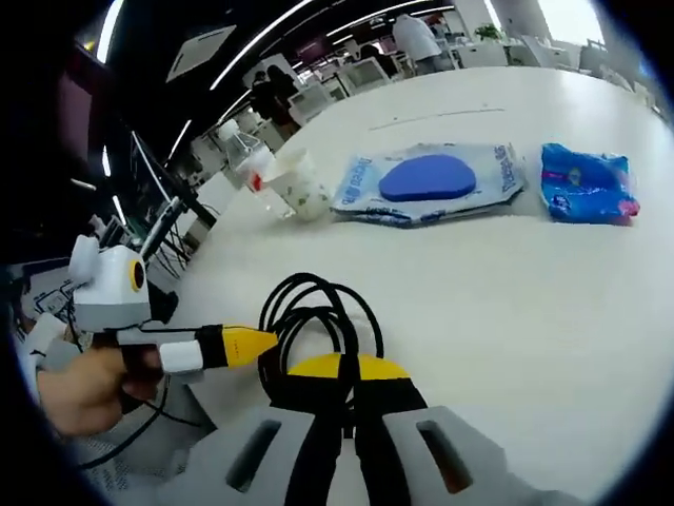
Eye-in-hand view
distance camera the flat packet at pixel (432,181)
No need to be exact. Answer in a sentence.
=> The distance from the camera to the flat packet at pixel (432,181) is 21 cm.
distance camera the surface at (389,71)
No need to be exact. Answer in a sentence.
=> The distance from the camera to the surface at (389,71) is 176 cm.
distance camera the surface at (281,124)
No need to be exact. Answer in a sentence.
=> The distance from the camera to the surface at (281,124) is 294 cm.
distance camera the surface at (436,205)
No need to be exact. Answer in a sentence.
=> The distance from the camera to the surface at (436,205) is 20 cm.
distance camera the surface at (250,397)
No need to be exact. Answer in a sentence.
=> The distance from the camera to the surface at (250,397) is 17 cm.
